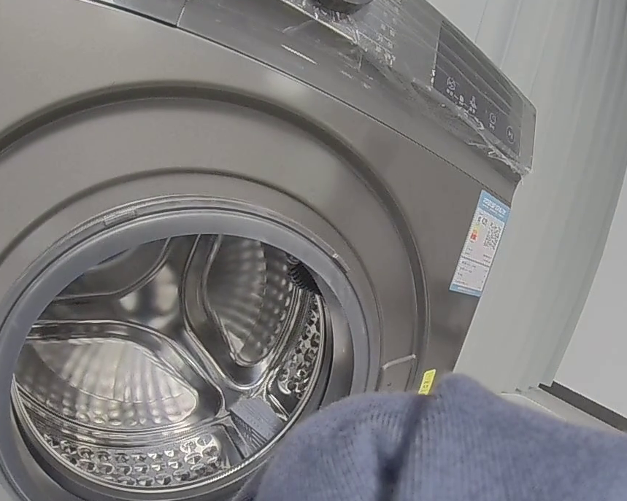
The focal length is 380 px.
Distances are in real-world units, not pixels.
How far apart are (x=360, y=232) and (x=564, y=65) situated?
5.311 feet

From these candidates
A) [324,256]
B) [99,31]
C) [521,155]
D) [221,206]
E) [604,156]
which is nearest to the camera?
[99,31]

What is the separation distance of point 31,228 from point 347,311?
0.787ft

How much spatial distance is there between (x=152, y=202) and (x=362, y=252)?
0.565ft

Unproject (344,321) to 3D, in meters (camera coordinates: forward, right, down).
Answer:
(0.328, 0.027, 0.062)

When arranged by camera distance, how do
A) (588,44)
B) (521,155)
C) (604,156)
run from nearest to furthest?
1. (521,155)
2. (588,44)
3. (604,156)

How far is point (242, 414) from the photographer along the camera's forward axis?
549 mm

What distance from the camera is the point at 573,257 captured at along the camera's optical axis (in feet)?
5.704

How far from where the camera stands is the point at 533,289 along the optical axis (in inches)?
62.67

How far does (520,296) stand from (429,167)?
1.499 metres

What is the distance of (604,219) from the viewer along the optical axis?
6.164 ft

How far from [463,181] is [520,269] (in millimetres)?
1370

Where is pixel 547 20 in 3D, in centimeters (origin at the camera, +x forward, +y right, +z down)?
(121.1, 85.9, -93.9)

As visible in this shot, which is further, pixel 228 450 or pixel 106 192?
pixel 228 450

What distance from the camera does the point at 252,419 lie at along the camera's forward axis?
525 millimetres

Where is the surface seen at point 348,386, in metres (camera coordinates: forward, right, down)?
(0.349, 0.032, 0.131)

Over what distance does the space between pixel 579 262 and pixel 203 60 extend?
221.3cm

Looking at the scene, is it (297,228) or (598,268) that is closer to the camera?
(297,228)

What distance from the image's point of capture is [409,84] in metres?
0.286

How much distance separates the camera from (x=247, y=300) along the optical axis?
1.938 ft

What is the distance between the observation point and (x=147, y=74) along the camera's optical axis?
20.6 centimetres

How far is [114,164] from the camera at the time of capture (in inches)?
8.56

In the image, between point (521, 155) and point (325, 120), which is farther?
point (521, 155)
